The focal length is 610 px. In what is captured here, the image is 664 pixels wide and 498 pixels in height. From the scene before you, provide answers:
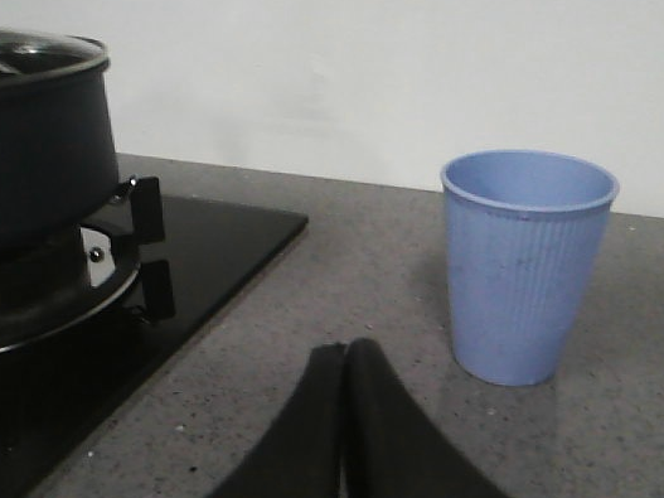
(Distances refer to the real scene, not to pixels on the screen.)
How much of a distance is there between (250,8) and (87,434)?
0.406 meters

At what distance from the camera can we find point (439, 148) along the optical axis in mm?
554

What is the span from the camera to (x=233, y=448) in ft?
0.953

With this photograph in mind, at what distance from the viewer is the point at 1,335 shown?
35.3 centimetres

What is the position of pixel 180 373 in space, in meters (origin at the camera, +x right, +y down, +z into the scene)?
(-0.081, 0.067, 0.340)

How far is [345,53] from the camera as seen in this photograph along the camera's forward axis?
547mm

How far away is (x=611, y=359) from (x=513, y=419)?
8.1 cm

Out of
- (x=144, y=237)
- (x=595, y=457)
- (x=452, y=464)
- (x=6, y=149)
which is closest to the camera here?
(x=452, y=464)

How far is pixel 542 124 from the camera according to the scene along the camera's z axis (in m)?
0.512

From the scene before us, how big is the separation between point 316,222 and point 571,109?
0.752 feet

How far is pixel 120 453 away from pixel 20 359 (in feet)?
0.315

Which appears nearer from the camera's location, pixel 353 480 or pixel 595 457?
pixel 353 480

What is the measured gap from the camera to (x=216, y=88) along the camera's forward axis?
610 mm

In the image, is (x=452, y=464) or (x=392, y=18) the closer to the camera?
(x=452, y=464)

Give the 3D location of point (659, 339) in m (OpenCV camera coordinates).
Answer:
(0.190, 0.052, 0.358)

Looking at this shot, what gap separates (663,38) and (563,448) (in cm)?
33.3

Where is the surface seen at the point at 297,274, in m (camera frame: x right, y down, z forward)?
(-0.024, 0.018, 0.437)

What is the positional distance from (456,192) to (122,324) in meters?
0.215

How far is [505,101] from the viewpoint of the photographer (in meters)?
0.515

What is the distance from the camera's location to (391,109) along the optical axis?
21.80 inches

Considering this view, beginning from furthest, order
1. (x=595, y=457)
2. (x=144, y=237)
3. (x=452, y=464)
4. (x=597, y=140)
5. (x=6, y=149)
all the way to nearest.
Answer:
(x=597, y=140)
(x=144, y=237)
(x=6, y=149)
(x=595, y=457)
(x=452, y=464)

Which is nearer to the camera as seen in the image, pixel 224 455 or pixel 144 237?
pixel 224 455

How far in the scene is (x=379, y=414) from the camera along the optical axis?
0.080 m
